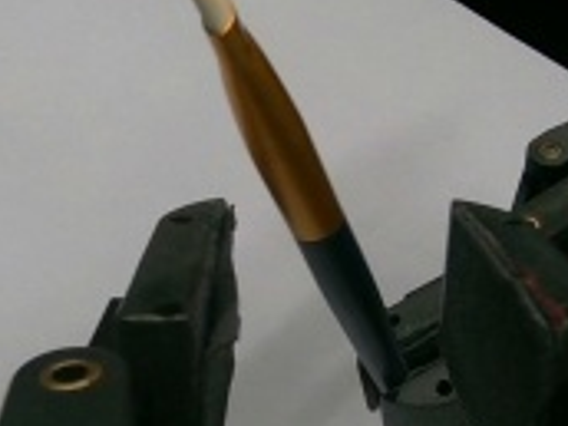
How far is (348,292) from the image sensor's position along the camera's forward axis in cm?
11.8

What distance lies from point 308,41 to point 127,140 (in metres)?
0.139

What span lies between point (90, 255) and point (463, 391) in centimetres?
17.9

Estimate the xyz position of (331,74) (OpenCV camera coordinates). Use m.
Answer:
(0.025, -0.073, 0.379)

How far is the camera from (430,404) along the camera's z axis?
139 mm

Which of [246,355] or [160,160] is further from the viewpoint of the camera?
[160,160]

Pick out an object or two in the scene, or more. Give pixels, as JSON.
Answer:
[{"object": "brush", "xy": [279, 143]}]

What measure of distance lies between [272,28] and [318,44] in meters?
0.027

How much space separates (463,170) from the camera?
1.178 feet

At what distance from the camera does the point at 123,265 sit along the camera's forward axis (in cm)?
25.2

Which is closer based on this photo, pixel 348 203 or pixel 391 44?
pixel 348 203

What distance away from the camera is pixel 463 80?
41.8cm

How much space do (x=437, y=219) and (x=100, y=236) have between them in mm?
152

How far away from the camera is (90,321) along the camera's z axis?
0.760 feet

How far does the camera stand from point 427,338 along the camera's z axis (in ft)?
0.479

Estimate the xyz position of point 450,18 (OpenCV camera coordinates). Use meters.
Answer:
(0.106, -0.124, 0.463)

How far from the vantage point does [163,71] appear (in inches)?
13.16

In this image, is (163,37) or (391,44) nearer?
(163,37)
